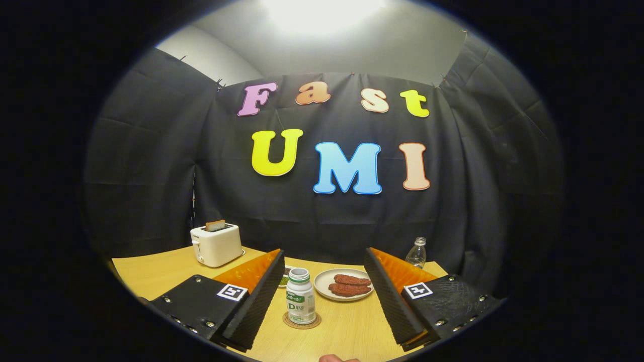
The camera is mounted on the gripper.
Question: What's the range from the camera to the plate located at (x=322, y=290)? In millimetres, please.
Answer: 416 mm

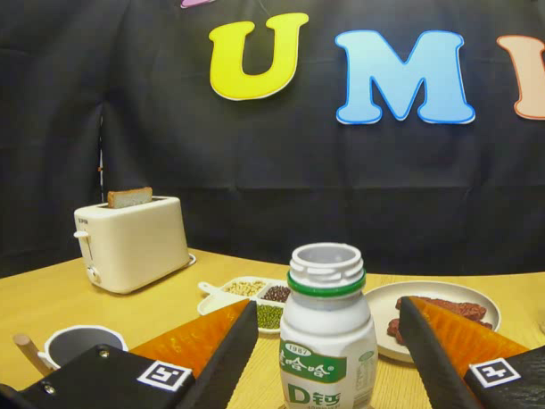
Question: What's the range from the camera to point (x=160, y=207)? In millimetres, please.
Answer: 551 mm

